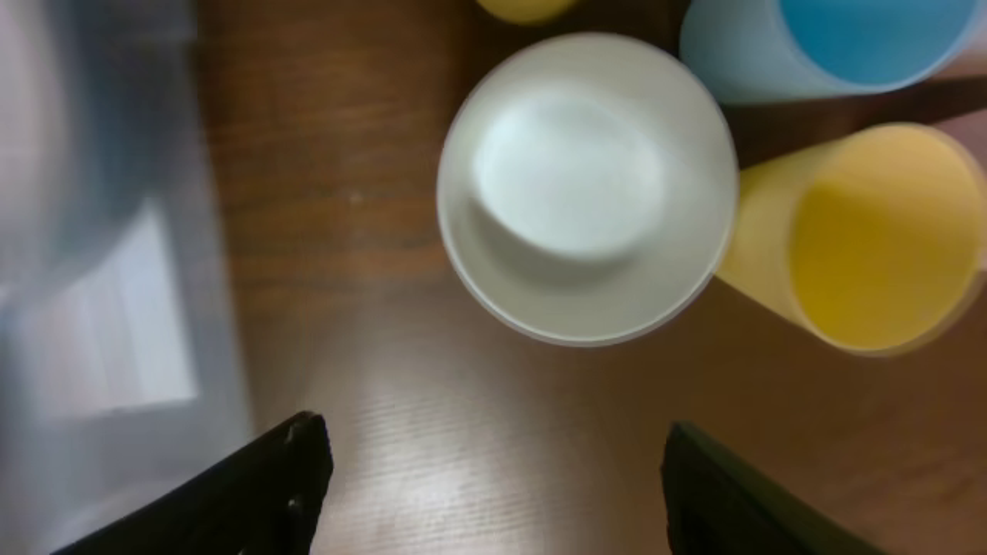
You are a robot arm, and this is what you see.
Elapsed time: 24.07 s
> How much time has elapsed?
24.07 seconds have elapsed.
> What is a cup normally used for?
A cup is normally used for drinking.
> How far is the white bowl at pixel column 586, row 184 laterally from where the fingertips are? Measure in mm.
45 to the right
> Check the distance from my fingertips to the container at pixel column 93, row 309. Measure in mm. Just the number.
224
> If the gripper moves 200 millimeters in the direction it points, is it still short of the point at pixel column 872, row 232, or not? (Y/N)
N
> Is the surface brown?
Yes, it's brown.
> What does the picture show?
A gripper's dark fingers are over a brown wooden surface with a white dish, cups lying on their sides, and a blurry grey and white object at the left.
